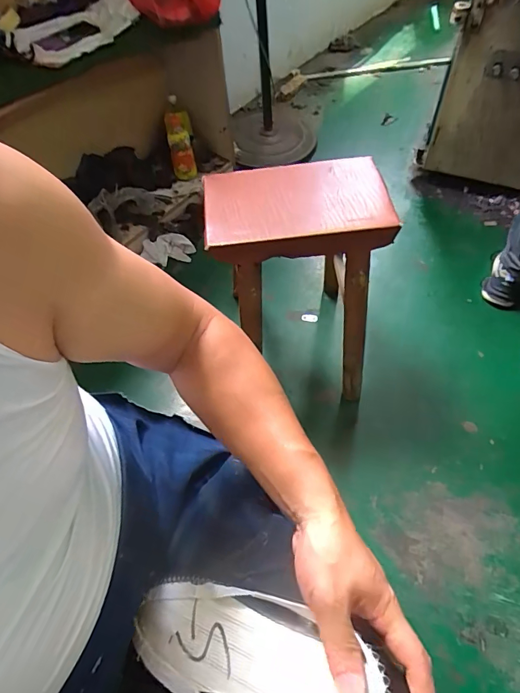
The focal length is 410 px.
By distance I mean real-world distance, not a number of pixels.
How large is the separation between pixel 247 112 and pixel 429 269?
127.2 centimetres

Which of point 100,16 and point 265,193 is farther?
point 100,16

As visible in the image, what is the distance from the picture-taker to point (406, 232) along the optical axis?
1535 mm

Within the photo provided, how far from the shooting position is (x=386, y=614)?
30.2cm

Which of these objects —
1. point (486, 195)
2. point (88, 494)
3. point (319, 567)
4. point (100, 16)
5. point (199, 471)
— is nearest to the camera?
point (319, 567)

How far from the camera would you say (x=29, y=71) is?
3.393 ft

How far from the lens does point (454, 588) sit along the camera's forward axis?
0.893 meters

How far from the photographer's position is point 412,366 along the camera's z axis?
48.00 inches

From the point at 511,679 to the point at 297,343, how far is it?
887 millimetres

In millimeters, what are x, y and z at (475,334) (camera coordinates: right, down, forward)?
(651, -35, 1253)

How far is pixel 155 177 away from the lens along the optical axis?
5.374 ft

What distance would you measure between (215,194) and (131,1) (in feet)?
2.489

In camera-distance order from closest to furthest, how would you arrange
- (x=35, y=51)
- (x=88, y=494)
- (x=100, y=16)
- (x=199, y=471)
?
(x=88, y=494) → (x=199, y=471) → (x=35, y=51) → (x=100, y=16)

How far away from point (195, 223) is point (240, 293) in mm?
803

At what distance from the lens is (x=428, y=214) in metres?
1.571

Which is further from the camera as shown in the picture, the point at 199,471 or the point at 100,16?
the point at 100,16

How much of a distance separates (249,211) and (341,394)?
1.781ft

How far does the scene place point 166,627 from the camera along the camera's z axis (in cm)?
37.7

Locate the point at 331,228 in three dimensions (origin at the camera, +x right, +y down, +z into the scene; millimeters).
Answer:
(135, -224, 786)

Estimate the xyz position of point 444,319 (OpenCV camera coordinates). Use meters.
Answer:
(0.577, -0.084, 1.294)

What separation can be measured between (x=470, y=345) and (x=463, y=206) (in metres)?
0.652

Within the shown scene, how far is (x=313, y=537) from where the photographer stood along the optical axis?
32.0 centimetres
